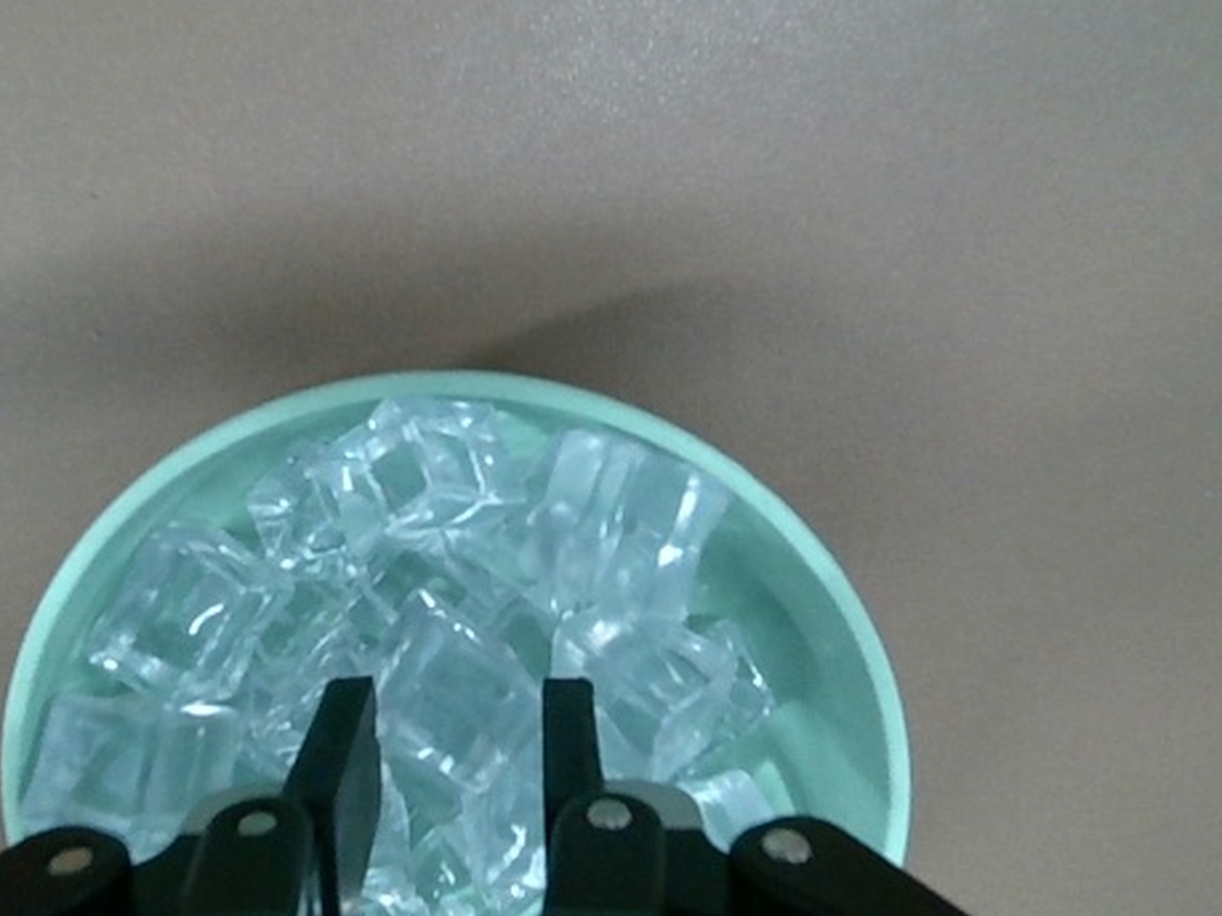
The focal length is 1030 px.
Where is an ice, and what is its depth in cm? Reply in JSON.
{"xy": [179, 635], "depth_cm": 16.6}
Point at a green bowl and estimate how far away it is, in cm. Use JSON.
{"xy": [829, 757], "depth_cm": 16.2}
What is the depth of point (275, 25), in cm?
17.9
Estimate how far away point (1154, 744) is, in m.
0.20
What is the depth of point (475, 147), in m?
0.18
